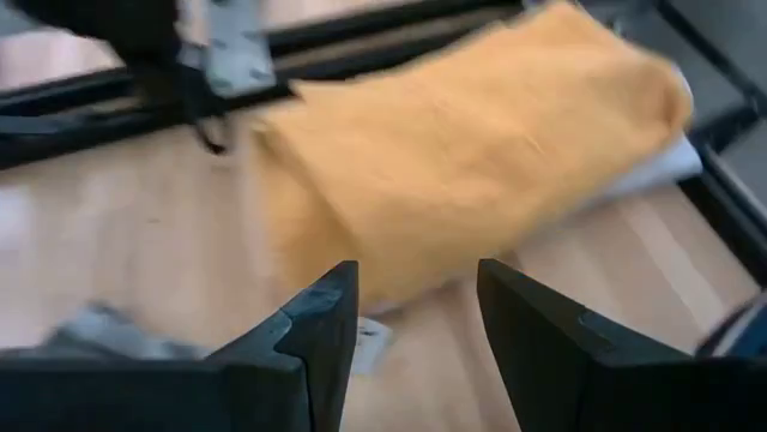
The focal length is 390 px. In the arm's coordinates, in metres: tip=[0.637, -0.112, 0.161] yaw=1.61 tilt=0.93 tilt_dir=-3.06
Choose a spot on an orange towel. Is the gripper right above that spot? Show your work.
Orange towel: pixel (479, 156)
Going straight down, the gripper lands at: (412, 378)
Error right in the image: about 0.040 m
Error up in the image: about 0.096 m
Image right, in the arm's axes = (cos(yaw), sin(yaw)) = (cos(1.61), sin(1.61)) = (-0.039, 0.999)
Image up, in the arm's axes = (-sin(yaw), cos(yaw)) = (-0.999, -0.039)
Move = error right * image right + error up * image up = 0.040 * (-0.039, 0.999) + 0.096 * (-0.999, -0.039) = (-0.097, 0.036) m
New position = tip + move = (0.637, -0.112) + (-0.097, 0.036) = (0.540, -0.076) m
Length of the move = sqrt((-0.097)^2 + 0.036^2) = 0.103 m
Lined up (within 0.02 m)? 0.103 >= 0.02, so no
